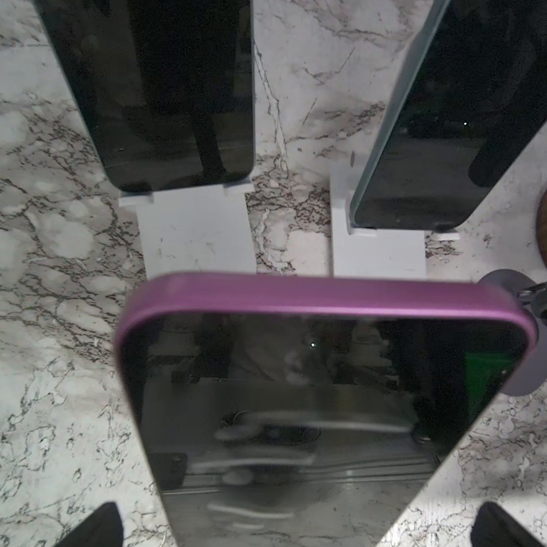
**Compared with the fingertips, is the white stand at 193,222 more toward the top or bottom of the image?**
top

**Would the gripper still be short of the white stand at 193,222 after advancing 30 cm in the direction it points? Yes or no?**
no

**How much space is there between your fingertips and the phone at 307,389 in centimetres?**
5.0

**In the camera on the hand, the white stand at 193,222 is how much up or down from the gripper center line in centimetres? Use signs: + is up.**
+3.8

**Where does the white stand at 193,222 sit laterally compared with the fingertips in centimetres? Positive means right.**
-6.0

